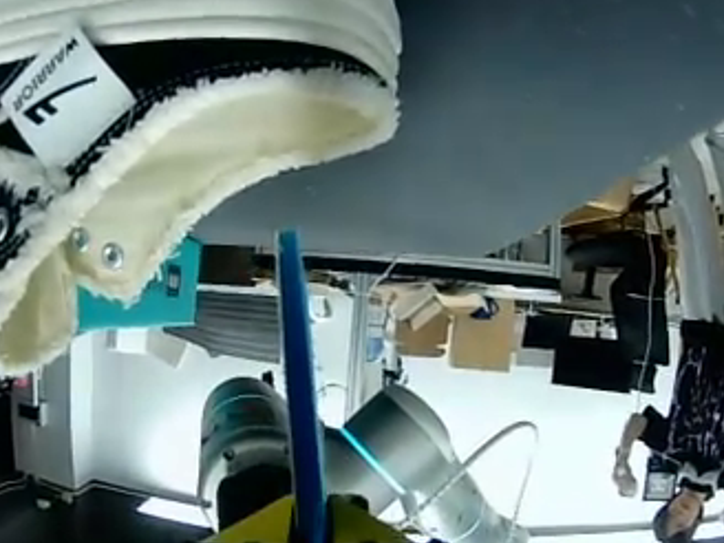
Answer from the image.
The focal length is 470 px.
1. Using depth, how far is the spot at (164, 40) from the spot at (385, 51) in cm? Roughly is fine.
6
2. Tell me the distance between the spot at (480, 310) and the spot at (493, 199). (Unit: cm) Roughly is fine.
138
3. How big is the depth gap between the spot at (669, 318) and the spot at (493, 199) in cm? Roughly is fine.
172
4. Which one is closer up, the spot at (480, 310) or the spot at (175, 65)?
spot at (175, 65)
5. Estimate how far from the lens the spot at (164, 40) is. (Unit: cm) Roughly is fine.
11
